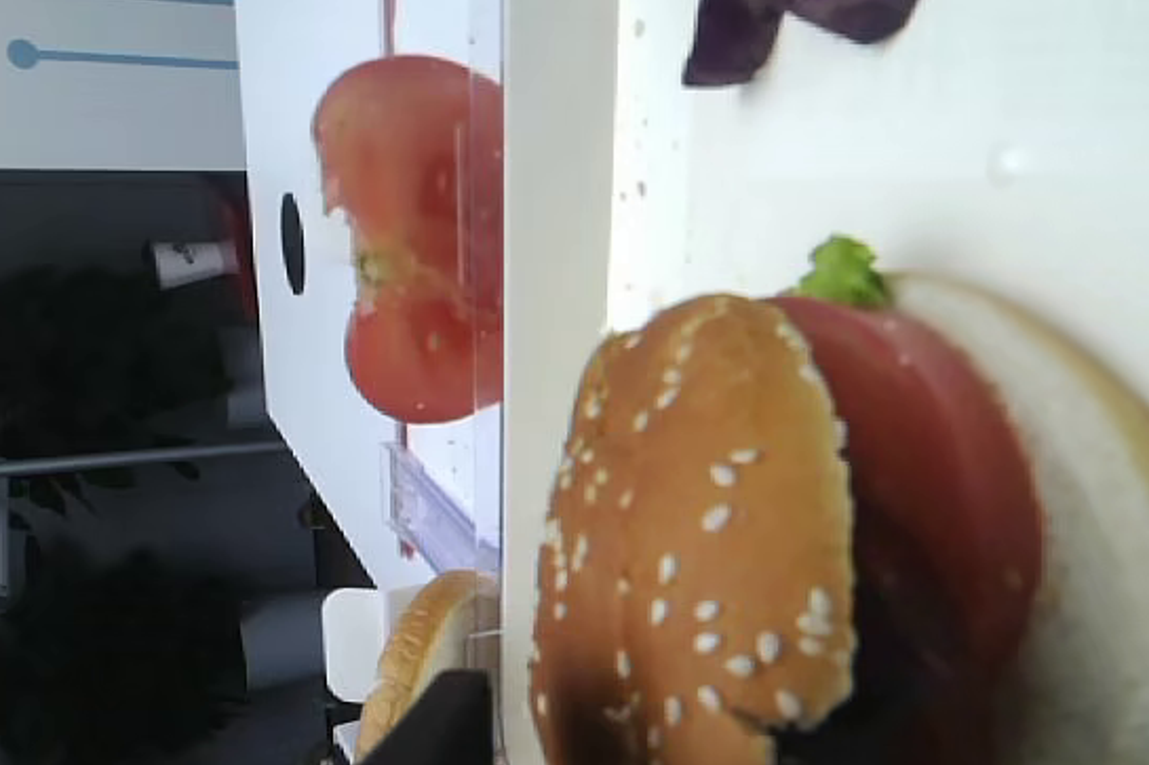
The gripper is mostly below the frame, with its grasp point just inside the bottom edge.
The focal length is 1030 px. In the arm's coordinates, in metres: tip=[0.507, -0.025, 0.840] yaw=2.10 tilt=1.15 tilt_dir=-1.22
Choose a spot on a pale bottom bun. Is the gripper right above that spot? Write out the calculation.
Pale bottom bun: pixel (1112, 715)
Where the gripper would land: (1028, 665)
Offset right in the image: about 0.021 m
Offset up in the image: about 0.005 m (measured parallel to the ground, though from here the point appears below the landing spot)
Image right, in the arm's axes = (cos(yaw), sin(yaw)) = (cos(2.10), sin(2.10)) = (-0.505, 0.863)
Image up, in the arm's axes = (-sin(yaw), cos(yaw)) = (-0.863, -0.505)
Move = offset right * image right + offset up * image up = 0.021 * (-0.505, 0.863) + 0.005 * (-0.863, -0.505) = (-0.015, 0.016) m
Target = tip + move = (0.507, -0.025) + (-0.015, 0.016) = (0.492, -0.009) m
Length of the move = sqrt((-0.015)^2 + 0.016^2) = 0.022 m
Lined up (within 0.02 m)? 0.022 >= 0.02, so no
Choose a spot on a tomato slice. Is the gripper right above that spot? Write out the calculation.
Tomato slice: pixel (405, 125)
Where the gripper would land: (1028, 665)
Offset right in the image: about -0.159 m
Offset up in the image: about 0.085 m
Image right, in the arm's axes = (cos(yaw), sin(yaw)) = (cos(2.10), sin(2.10)) = (-0.505, 0.863)
Image up, in the arm's axes = (-sin(yaw), cos(yaw)) = (-0.863, -0.505)
Move = offset right * image right + offset up * image up = -0.159 * (-0.505, 0.863) + 0.085 * (-0.863, -0.505) = (0.007, -0.180) m
Target = tip + move = (0.507, -0.025) + (0.007, -0.180) = (0.514, -0.205) m
Length of the move = sqrt(0.007^2 + (-0.180)^2) = 0.180 m
Lined up (within 0.02 m)? 0.180 >= 0.02, so no
